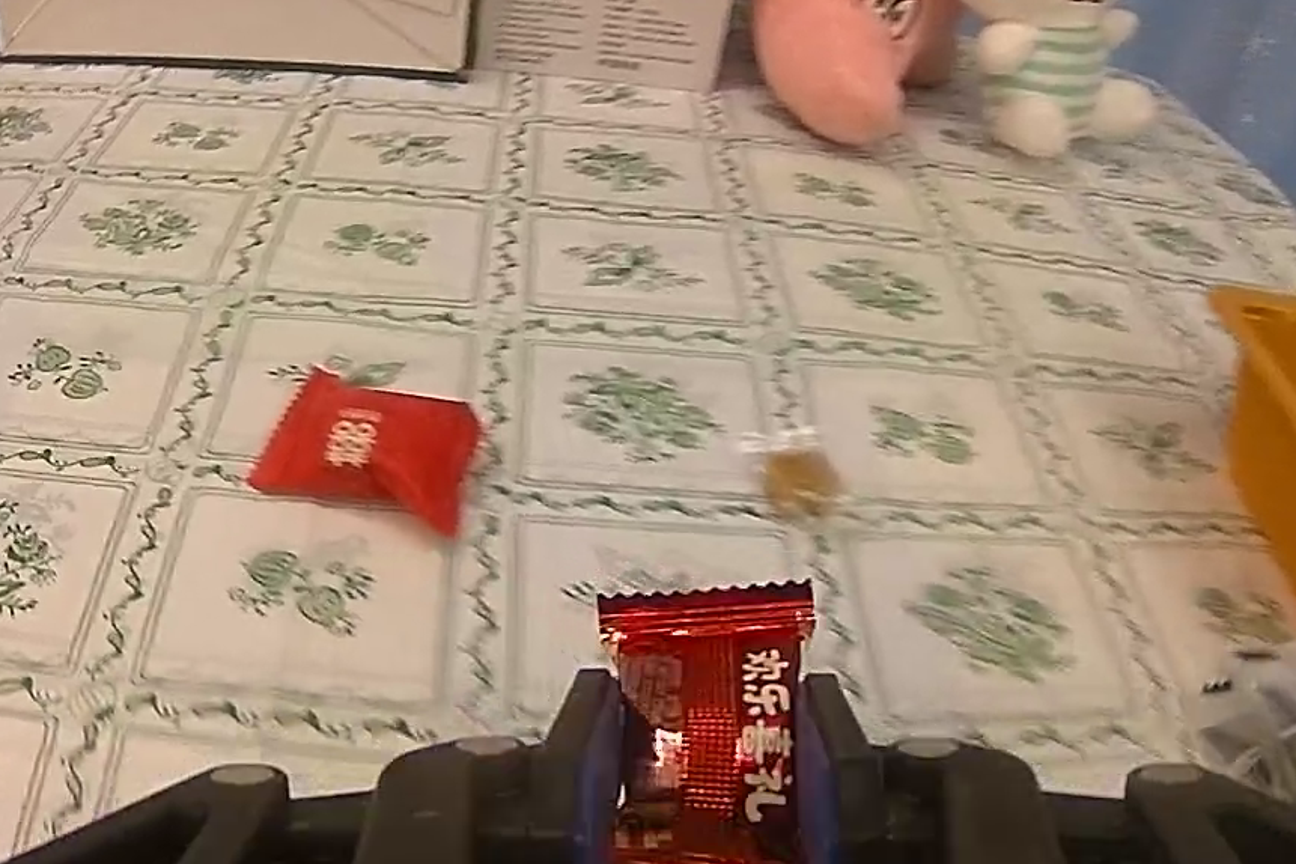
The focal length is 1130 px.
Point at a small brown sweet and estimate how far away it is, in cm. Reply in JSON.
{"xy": [801, 474], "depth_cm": 35.6}
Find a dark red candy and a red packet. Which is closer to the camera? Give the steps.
Dark red candy: at (711, 730), depth ≈ 15.0 cm
Red packet: at (366, 449), depth ≈ 30.9 cm
Compare the depths: 15.0 < 30.9
Closer to the camera: dark red candy
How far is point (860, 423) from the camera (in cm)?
39.6
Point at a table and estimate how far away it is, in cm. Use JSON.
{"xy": [592, 286], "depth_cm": 42.8}
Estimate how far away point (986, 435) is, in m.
0.403
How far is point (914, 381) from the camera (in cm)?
42.0
